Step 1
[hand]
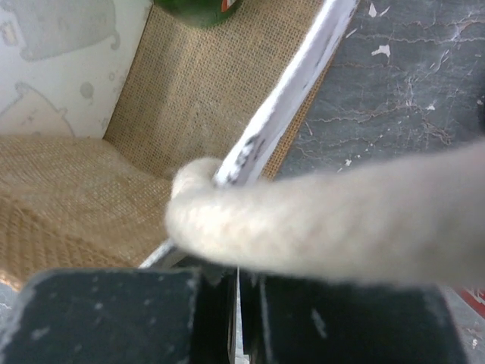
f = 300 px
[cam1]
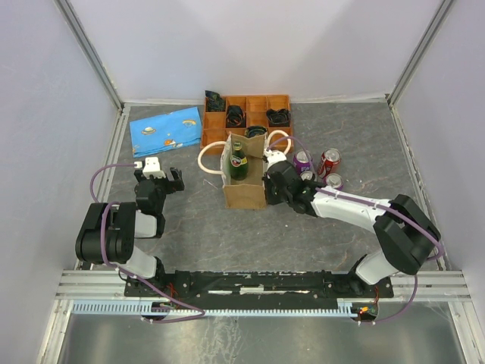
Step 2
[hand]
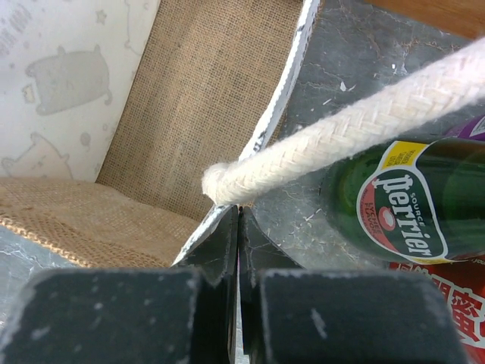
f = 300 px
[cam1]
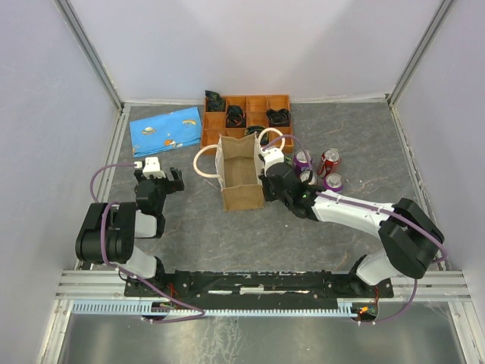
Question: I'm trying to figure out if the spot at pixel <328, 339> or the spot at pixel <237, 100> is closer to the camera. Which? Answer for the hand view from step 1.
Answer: The spot at pixel <328, 339>.

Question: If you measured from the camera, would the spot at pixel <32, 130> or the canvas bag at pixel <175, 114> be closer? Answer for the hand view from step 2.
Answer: The spot at pixel <32, 130>.

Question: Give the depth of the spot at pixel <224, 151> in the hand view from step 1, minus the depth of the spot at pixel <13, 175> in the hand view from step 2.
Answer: 4.5 centimeters.

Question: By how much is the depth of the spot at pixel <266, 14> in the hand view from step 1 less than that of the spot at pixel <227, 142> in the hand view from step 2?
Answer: 4.8 centimeters.

